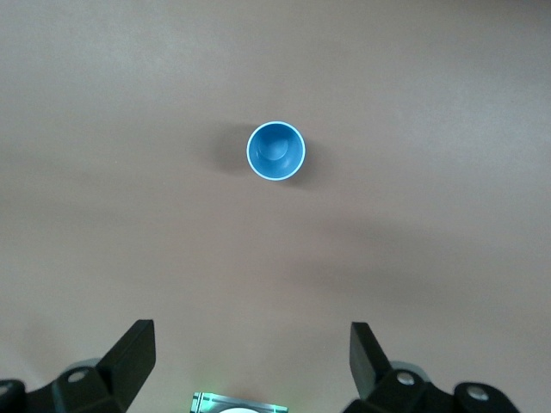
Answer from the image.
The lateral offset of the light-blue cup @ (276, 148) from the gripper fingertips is 0.5 in to the right.
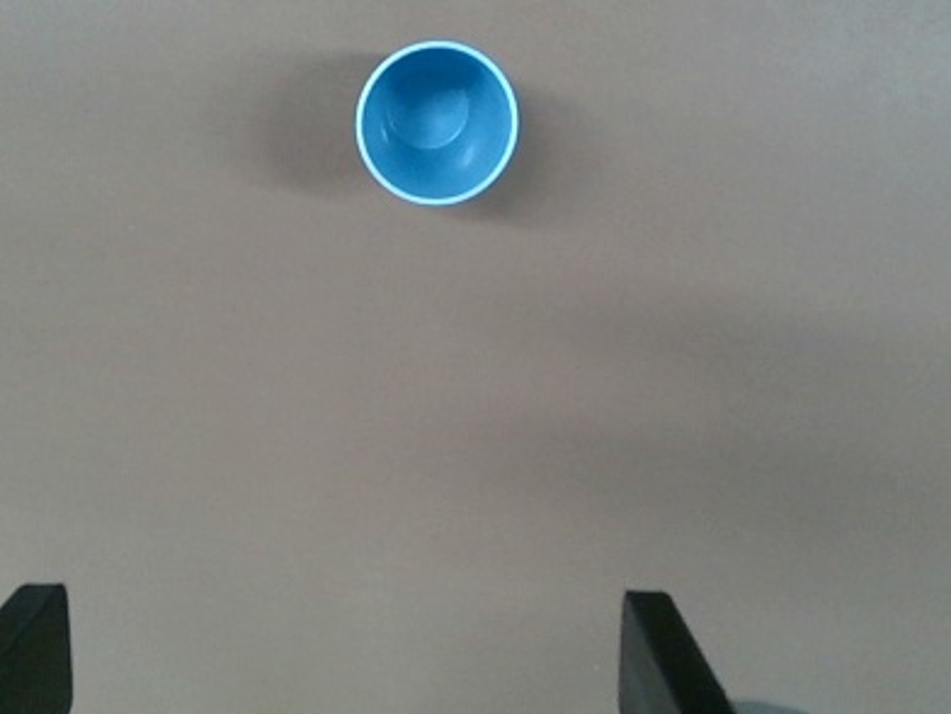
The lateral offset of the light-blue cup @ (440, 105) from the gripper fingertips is 1.1 in to the right.
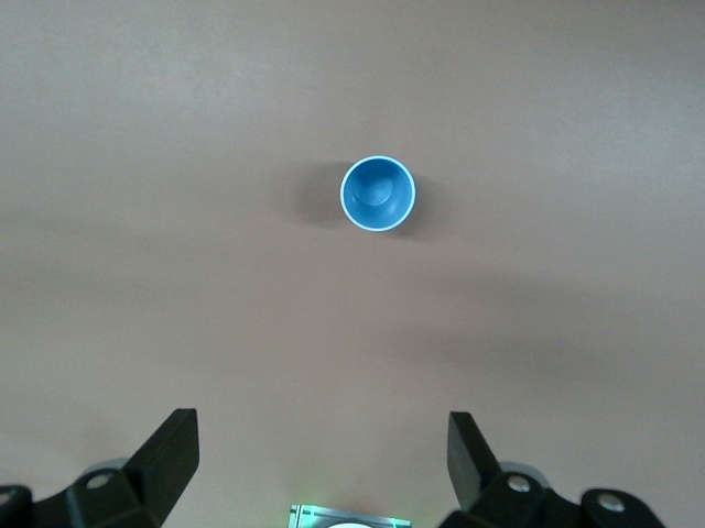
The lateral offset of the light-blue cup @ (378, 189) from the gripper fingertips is 1.7 in to the right.
